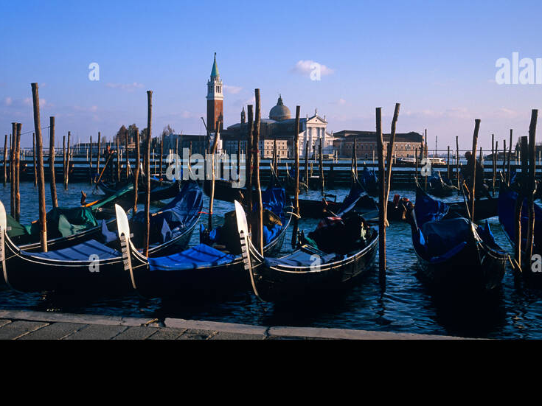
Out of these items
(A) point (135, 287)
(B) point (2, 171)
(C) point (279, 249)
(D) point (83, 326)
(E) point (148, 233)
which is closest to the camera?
(D) point (83, 326)

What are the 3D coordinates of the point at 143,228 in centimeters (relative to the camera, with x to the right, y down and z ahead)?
(-185, 36, 890)

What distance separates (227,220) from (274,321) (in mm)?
3331

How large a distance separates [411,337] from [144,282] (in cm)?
390

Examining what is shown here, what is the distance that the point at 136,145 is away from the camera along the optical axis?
34.1 ft

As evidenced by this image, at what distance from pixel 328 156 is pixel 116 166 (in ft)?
157

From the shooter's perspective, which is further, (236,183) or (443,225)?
(236,183)

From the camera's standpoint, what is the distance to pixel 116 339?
9.89 feet

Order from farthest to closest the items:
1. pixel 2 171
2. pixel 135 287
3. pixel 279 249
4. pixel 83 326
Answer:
pixel 2 171 > pixel 279 249 > pixel 135 287 > pixel 83 326

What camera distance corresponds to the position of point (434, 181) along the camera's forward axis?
27.2 metres

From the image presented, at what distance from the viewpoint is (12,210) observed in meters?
11.5

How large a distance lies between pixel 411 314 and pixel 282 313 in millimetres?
1509

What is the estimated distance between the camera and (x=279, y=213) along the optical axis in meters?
13.3

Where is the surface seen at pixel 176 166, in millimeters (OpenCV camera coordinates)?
(-3657, -1430, 23936)

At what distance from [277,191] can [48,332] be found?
38.3 ft

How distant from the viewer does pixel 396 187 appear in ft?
99.1

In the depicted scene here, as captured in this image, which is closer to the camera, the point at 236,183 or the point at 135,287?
the point at 135,287

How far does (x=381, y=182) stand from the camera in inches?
323

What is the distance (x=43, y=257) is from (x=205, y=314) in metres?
1.83

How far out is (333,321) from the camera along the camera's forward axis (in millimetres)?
6759

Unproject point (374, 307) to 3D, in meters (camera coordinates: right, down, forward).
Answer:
(1.20, 1.23, 7.47)

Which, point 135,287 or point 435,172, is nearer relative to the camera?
point 135,287

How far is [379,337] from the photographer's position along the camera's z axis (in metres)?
3.12
